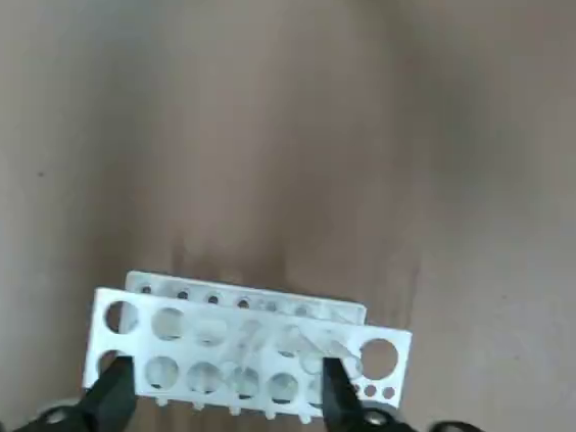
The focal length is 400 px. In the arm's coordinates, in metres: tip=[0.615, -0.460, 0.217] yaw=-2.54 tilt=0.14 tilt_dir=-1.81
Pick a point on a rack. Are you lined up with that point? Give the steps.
Rack: pixel (143, 317)
Spot straight below the gripper: (224, 310)
Offset right in the picture ~ -0.055 m
Offset up in the picture ~ -0.004 m
Picture right, in the arm's axes = (cos(yaw), sin(yaw)) = (cos(-2.54), sin(-2.54)) = (-0.824, -0.566)
Picture up, in the arm's axes = (-sin(yaw), cos(yaw)) = (0.566, -0.824)
Move = offset right * picture right + offset up * picture up = -0.055 * (-0.824, -0.566) + (-0.004) * (0.566, -0.824) = (0.043, 0.034) m
New position = tip + move = (0.615, -0.460) + (0.043, 0.034) = (0.658, -0.426) m
Distance to move = sqrt(0.043**2 + 0.034**2) = 0.055 m
Lined up (within 0.02 m)? 0.055 >= 0.02, so no
